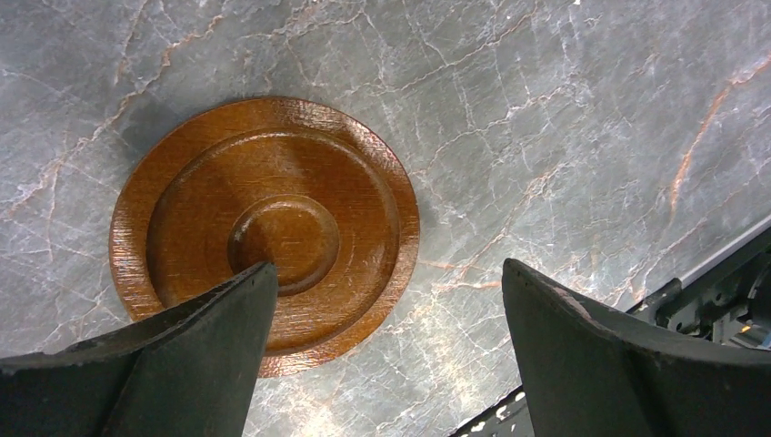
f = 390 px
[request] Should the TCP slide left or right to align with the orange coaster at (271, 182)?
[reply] left
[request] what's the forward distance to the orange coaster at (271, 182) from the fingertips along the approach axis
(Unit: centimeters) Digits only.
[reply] 1.9
